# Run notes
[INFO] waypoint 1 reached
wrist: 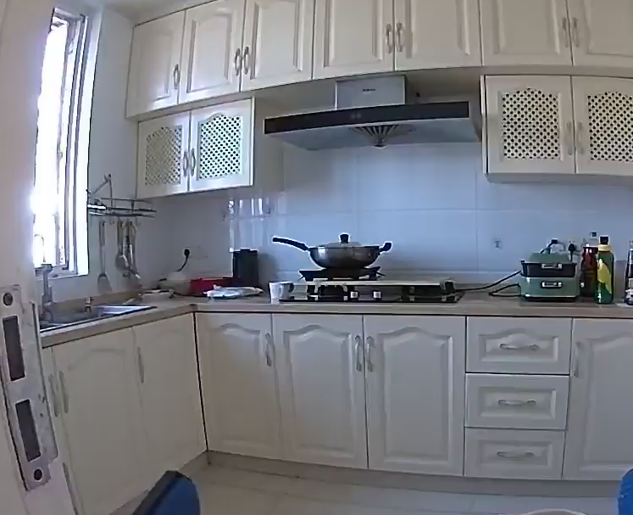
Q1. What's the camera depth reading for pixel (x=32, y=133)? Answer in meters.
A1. 0.3m

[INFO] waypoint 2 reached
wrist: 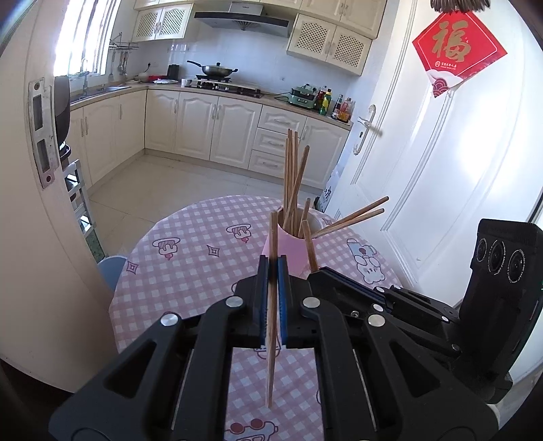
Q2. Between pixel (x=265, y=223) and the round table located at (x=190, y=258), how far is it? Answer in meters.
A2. 0.2m

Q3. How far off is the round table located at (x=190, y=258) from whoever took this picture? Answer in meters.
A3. 0.3m

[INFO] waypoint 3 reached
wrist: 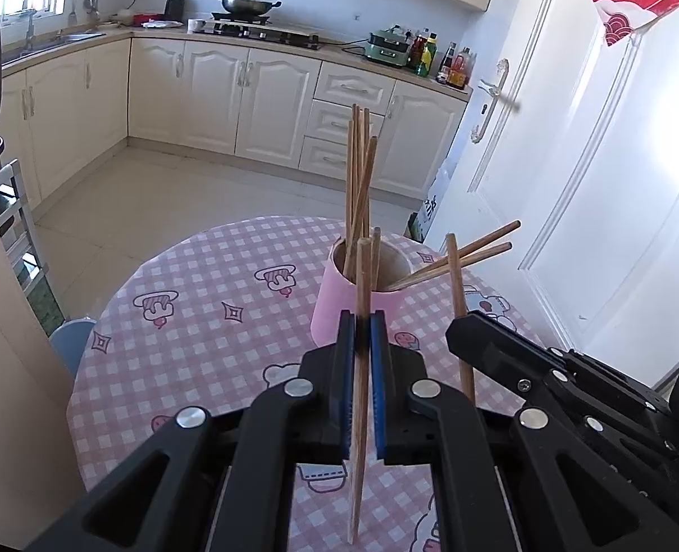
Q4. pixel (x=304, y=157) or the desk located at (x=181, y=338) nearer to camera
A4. the desk located at (x=181, y=338)

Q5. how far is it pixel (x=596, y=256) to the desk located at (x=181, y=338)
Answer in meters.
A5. 0.6m

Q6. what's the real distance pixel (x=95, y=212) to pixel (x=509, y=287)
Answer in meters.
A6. 1.7m

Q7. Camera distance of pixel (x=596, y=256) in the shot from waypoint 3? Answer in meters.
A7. 0.5m

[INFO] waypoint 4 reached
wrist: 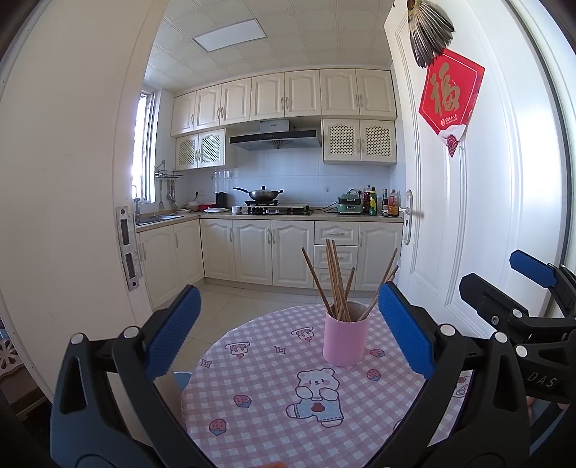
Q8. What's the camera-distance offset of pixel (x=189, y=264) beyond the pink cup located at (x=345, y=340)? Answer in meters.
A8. 1.7m

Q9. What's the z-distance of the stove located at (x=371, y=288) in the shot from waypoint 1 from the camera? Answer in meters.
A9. 2.2m

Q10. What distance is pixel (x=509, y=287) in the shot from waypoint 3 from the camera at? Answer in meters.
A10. 0.7m

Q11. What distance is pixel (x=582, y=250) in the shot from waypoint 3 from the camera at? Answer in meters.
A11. 0.5m

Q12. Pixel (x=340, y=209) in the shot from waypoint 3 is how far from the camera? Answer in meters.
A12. 1.9m

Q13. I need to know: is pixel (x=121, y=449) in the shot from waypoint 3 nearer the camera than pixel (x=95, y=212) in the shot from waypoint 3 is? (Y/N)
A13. Y

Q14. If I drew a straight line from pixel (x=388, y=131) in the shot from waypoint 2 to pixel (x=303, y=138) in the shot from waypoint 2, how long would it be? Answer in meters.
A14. 1.2m

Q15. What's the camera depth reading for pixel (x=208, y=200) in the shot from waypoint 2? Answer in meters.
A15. 0.5m

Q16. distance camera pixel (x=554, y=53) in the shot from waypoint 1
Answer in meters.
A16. 1.9m

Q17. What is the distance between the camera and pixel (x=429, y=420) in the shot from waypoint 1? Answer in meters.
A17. 1.9m

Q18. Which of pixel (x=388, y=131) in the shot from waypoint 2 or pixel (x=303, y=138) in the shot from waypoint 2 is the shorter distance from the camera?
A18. pixel (x=388, y=131) in the shot from waypoint 2

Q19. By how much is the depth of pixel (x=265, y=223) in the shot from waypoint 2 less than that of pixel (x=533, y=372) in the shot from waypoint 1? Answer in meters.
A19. 1.3m

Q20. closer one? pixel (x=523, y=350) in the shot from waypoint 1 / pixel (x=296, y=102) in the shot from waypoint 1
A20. pixel (x=523, y=350) in the shot from waypoint 1

